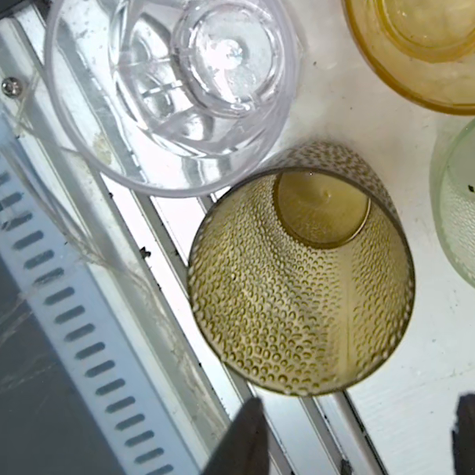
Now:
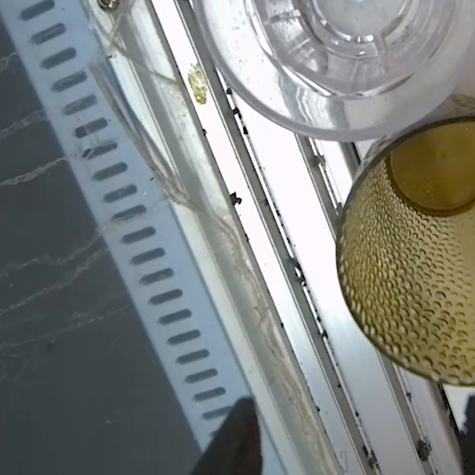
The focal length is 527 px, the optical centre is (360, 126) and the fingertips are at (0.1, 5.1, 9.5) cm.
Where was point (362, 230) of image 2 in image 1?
[224, 271]
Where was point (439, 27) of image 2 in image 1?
[293, 86]
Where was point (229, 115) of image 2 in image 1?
[134, 174]
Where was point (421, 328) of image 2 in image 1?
[284, 350]
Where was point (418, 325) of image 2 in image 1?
[282, 349]
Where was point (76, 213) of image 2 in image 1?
[0, 282]
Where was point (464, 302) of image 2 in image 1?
[330, 323]
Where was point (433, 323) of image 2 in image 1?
[298, 345]
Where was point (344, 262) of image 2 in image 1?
[199, 300]
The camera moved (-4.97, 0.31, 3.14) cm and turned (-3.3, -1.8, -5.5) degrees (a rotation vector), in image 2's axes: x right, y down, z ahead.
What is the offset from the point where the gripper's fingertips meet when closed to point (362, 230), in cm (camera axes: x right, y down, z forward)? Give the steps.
Same point in image 1: (224, 271)
Lens distortion: small
Corrected for the turn = (224, 271) rotated by (3.3, 1.8, 5.5) degrees = (232, 225)
Shift in x = 232 - 362 = -130 px
Pixels from centre = 232 - 360 = -128 px
Depth = (focal length × move right - pixels from centre × move ahead) / shift = (527 × (-4.97) - (-128) × 3.14) / (-130) = (-2619.19 - (-401.92)) / (-130) = -2217.27 / (-130) = 17.1 cm
Right of the camera ≈ 0.1 cm
Down from the camera ≈ 3.2 cm
From the fingertips = (right, down, depth) - fingertips = (0.1, 3.2, 17.1) - (0.1, 5.1, 9.5) = (0.0, -1.9, 7.6) cm
Between the fingers? no
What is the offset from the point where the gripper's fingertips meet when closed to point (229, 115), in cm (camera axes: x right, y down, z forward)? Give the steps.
Same point in image 1: (134, 174)
Lens distortion: small
Corrected for the turn = (134, 174) rotated by (3.3, 1.8, 5.5) degrees = (152, 122)
Shift in x = 152 - 229 = -77 px
Pixels from centre = 152 - 360 = -208 px
Depth = (focal length × move right - pixels from centre × move ahead) / shift = (527 × (-4.97) - (-208) × 3.14) / (-77) = (-2619.19 - (-653.12)) / (-77) = -1966.07 / (-77) = 25.5 cm
Right of the camera = (x - centre x) × depth / focal length = (229 - 360) × 25.5 / 527 = -6.3 cm
Down from the camera = (y - centre y) × depth / focal length = (115 - 126) × 25.5 / 527 = -0.5 cm
From the fingertips = (right, down, depth) - fingertips = (-6.3, -0.5, 25.5) - (0.1, 5.1, 9.5) = (-6.4, -5.6, 16.0) cm
Between the fingers? no
